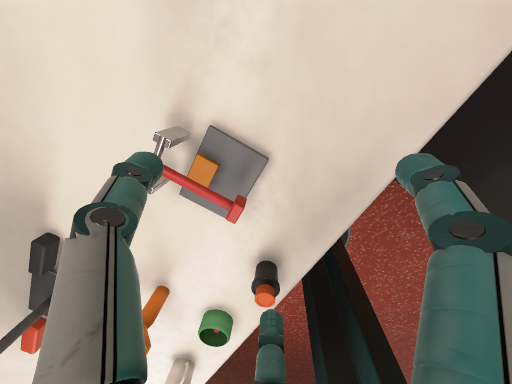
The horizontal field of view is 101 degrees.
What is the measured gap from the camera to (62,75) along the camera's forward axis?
425mm

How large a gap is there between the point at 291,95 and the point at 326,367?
2.538 ft

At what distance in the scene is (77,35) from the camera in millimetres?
394

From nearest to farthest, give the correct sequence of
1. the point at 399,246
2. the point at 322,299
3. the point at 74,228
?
the point at 74,228
the point at 322,299
the point at 399,246

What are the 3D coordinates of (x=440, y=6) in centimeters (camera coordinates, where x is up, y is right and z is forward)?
(29.2, 29.0, 33.4)

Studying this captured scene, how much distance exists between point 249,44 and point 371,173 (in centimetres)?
34.8

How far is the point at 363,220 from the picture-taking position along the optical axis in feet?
4.408

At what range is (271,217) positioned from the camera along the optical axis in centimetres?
51.6

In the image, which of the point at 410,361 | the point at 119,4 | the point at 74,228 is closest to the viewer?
the point at 74,228

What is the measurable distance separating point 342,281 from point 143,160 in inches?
32.66

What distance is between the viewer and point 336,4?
34.4 cm

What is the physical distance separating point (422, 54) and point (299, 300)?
1.714 m

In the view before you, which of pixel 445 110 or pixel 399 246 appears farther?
pixel 399 246

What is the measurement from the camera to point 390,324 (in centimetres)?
170.1

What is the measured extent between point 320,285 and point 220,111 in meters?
0.780

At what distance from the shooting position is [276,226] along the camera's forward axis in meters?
0.526

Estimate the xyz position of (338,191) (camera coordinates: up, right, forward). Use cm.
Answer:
(0.1, 18.4, 47.4)

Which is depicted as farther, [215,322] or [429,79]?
[215,322]

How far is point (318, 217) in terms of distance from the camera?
19.88 inches

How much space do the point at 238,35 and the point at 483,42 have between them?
0.405 metres

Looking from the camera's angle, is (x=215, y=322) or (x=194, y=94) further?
(x=215, y=322)

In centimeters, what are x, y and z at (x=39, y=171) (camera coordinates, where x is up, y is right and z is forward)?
(5.0, -53.1, 52.0)

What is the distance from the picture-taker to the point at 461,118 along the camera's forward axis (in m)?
0.532
